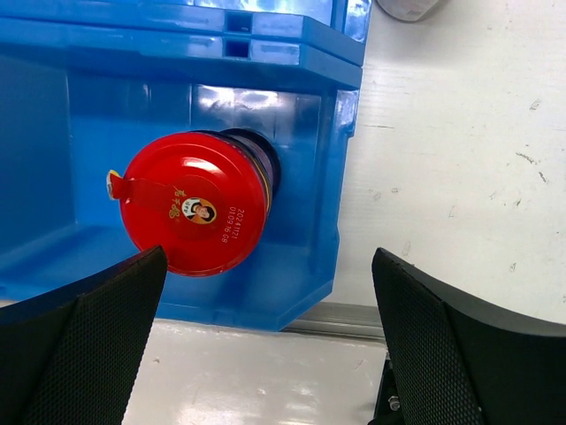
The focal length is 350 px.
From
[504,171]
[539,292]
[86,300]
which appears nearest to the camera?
[86,300]

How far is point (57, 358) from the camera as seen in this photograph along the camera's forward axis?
0.080 m

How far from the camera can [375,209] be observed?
0.945 ft

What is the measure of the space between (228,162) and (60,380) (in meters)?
0.094

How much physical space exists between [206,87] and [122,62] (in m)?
0.075

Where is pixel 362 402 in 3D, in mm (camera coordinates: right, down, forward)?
(76, 178, 333)

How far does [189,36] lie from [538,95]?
0.837 feet

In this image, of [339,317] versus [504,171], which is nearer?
[504,171]

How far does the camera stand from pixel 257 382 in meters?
0.333

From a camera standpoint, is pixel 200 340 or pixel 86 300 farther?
pixel 200 340

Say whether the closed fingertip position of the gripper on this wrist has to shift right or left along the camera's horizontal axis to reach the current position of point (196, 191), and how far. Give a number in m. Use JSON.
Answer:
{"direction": "left", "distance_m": 0.031}

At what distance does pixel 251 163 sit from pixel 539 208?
25.6cm

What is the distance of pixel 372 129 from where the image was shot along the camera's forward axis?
0.891ft

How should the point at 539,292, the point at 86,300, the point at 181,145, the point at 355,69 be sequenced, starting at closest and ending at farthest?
the point at 86,300 < the point at 181,145 < the point at 355,69 < the point at 539,292

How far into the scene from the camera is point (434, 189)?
0.921 feet

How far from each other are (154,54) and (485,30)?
0.764ft

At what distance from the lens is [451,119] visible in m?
0.266

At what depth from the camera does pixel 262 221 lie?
0.506 ft

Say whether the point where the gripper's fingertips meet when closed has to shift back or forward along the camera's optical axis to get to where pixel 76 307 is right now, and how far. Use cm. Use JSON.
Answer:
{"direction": "back", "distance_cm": 6.2}

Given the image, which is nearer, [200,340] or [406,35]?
[406,35]

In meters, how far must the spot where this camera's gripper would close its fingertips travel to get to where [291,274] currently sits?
0.100

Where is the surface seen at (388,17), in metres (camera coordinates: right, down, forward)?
(0.077, -0.146, 0.250)

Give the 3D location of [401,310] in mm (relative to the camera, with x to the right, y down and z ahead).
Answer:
(39, 30, 113)

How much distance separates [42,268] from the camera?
0.731 ft

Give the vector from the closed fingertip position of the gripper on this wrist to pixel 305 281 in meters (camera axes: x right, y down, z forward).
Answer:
(0.022, 0.027, 0.089)

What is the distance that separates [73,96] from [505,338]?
0.321 metres

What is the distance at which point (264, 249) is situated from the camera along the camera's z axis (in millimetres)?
288
